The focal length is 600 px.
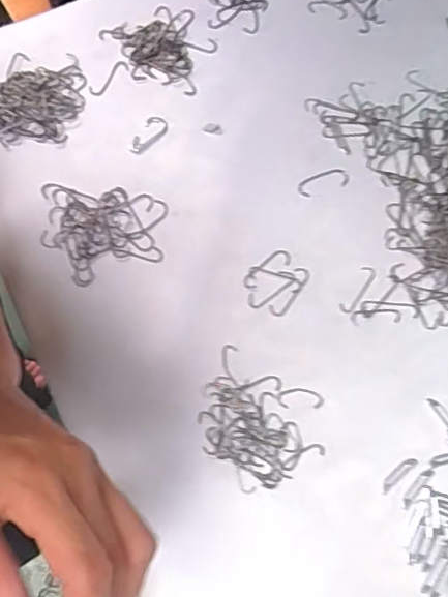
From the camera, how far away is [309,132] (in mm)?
492

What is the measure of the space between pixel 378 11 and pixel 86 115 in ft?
0.863

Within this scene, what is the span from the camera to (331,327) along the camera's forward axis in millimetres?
459

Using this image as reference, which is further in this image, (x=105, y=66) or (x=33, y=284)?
(x=105, y=66)

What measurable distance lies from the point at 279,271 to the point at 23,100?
0.792 ft

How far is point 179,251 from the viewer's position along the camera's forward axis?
45.2 cm

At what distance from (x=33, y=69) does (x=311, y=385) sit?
329 millimetres

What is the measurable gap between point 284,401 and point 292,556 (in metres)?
0.104

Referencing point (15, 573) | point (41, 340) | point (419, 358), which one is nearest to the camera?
point (15, 573)

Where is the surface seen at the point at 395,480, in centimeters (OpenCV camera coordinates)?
(11.7, 12.7, 43.5)

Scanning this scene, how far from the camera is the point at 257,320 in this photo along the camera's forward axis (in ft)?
1.478

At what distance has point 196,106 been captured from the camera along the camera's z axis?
18.98 inches

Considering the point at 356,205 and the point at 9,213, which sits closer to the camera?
the point at 9,213

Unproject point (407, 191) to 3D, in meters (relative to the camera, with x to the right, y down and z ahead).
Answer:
(0.140, -0.083, 0.493)

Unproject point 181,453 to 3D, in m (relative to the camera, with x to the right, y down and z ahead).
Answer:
(-0.031, 0.109, 0.418)

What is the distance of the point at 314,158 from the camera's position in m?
0.488

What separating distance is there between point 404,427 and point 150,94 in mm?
320

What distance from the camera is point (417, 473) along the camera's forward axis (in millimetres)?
440

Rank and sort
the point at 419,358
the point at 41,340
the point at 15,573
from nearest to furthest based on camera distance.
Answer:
the point at 15,573, the point at 41,340, the point at 419,358

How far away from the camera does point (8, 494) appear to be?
0.684ft

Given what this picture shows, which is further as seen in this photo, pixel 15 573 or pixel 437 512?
pixel 437 512

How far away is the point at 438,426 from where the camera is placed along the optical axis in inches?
17.73

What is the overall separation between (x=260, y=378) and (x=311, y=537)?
11.3 centimetres
